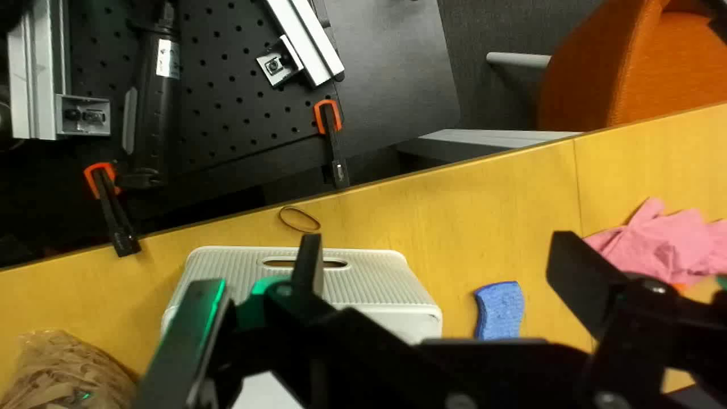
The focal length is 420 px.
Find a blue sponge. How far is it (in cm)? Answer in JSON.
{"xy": [500, 309], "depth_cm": 59.9}
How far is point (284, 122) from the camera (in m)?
0.509
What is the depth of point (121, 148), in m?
0.482
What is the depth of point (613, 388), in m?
0.079
